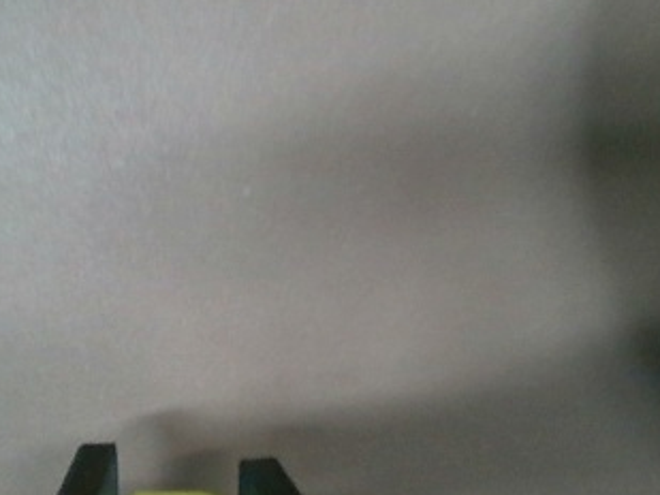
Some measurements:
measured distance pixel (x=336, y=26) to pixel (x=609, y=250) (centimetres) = 6.9
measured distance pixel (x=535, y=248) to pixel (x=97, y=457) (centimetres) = 9.3
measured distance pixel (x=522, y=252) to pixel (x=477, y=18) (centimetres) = 4.7
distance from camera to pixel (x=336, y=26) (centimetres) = 16.2
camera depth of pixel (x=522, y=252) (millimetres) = 169
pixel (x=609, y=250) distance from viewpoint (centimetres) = 16.8
